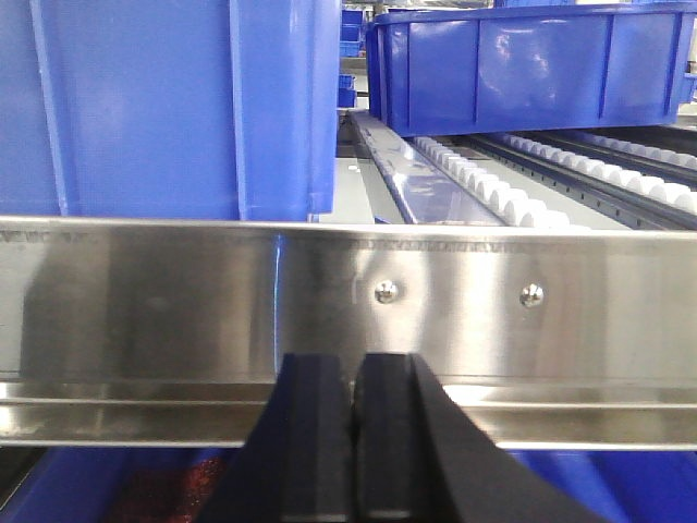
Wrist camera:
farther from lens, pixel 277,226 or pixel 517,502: pixel 277,226
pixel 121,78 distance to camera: 216 millimetres
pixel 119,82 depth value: 216 millimetres
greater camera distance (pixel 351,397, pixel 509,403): pixel 509,403
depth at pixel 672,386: 237 millimetres
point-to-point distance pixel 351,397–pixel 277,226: 122 millimetres
